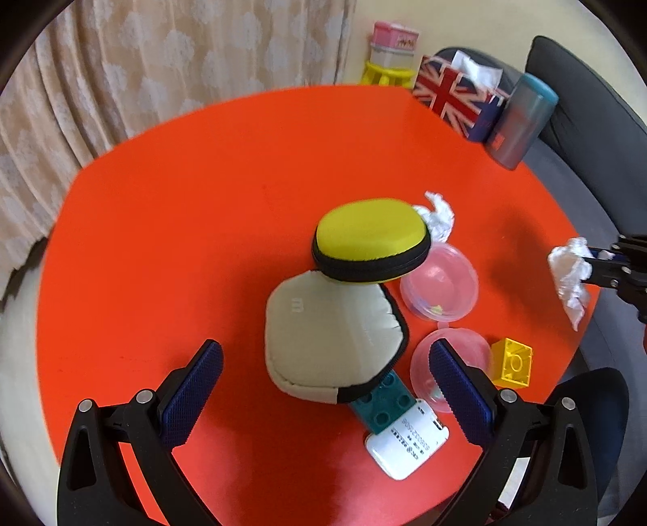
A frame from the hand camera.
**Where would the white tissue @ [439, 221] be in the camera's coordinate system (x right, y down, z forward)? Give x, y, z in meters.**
[0.086, -0.040, 0.171]

